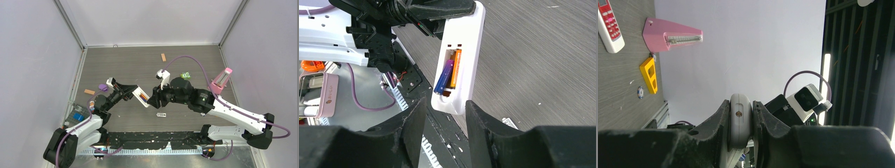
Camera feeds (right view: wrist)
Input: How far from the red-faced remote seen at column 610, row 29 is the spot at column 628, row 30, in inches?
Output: 4.7 inches
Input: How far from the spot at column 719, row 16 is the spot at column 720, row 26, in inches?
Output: 1.9 inches
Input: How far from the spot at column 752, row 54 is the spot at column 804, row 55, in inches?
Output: 12.9 inches
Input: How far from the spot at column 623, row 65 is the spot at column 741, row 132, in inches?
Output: 17.2 inches
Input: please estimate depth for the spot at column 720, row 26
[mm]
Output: 774 millimetres
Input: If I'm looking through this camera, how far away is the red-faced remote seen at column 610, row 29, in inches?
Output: 12.6 inches
